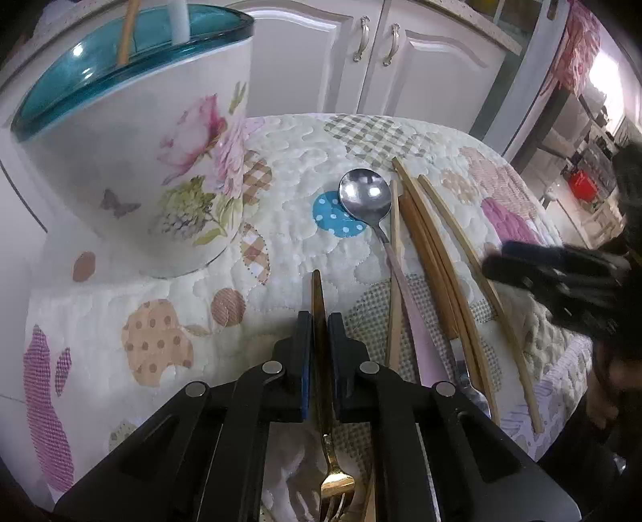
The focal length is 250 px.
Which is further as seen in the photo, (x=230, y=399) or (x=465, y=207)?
(x=465, y=207)

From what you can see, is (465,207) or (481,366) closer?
(481,366)

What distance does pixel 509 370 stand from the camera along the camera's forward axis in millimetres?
119

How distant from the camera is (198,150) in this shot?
0.075 metres

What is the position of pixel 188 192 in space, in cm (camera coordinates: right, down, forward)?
(-5.1, -2.8, 8.7)

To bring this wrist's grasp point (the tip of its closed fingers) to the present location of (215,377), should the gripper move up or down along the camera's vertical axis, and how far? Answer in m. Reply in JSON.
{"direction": "down", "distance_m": 0.022}

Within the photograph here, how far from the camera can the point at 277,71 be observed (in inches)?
14.20

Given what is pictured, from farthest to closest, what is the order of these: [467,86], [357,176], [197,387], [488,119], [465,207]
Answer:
[488,119], [467,86], [465,207], [357,176], [197,387]

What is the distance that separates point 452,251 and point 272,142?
0.180 metres

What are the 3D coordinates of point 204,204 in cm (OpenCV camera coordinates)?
(-5.0, -2.6, 10.0)

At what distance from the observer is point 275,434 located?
0.095m

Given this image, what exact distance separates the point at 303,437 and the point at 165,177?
12.4cm

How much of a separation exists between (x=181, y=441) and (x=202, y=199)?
9.2 cm

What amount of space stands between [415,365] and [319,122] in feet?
0.791

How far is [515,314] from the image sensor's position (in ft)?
0.472

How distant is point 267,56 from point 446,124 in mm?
553

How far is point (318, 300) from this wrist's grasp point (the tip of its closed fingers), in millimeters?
15

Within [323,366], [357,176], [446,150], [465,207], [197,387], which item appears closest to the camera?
[197,387]

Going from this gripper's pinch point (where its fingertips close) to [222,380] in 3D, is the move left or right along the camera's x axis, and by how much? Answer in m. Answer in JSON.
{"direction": "left", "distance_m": 0.046}

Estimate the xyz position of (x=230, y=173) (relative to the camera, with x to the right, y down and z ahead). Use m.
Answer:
(-0.041, -0.042, 0.107)

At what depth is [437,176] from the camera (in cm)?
21.4

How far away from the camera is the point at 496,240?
182mm

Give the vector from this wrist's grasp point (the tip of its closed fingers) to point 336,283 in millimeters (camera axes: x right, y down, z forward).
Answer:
(11, -23, 10)

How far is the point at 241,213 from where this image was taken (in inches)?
5.99

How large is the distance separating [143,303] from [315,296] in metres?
0.104

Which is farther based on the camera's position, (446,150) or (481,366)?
(446,150)

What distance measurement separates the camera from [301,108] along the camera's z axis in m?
0.452
